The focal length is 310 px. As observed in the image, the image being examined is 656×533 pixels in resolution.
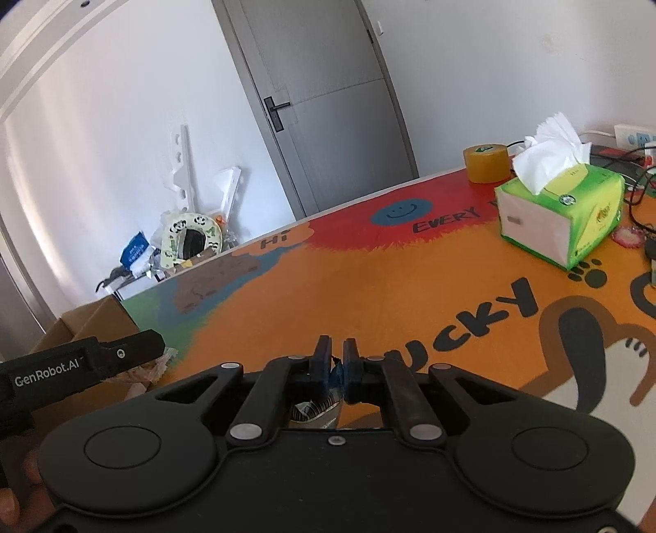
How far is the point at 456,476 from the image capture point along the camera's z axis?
0.140ft

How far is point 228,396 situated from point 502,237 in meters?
0.310

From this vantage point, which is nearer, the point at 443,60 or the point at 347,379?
the point at 347,379

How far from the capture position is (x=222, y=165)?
1.718 meters

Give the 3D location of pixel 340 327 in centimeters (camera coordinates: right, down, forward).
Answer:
(0.3, 4.9, 26.7)

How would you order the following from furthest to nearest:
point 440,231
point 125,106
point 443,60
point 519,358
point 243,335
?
point 125,106 → point 443,60 → point 440,231 → point 243,335 → point 519,358

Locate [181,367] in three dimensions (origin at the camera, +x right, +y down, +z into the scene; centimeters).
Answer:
(-16.6, 10.3, 28.8)

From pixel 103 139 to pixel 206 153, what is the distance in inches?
31.98

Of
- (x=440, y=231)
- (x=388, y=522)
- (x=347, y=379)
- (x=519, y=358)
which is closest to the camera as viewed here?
(x=388, y=522)

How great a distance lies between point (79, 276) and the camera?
186.3 centimetres

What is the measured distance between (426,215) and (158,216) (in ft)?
6.343

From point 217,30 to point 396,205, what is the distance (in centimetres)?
179.7

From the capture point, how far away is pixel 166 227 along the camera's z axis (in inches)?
59.25

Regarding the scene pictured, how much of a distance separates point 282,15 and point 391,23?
68.3 cm

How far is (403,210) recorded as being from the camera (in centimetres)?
44.1

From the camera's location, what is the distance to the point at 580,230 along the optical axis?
0.193 m

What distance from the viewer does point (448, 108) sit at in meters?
1.160

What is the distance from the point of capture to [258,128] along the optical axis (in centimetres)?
165.9

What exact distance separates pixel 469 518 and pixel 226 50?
204.9 centimetres

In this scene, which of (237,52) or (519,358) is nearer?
(519,358)

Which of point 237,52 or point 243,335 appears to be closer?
point 243,335

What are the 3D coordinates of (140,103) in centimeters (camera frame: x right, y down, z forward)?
(-125.0, -106.6, 143.3)

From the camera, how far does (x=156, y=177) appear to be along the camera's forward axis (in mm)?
1674
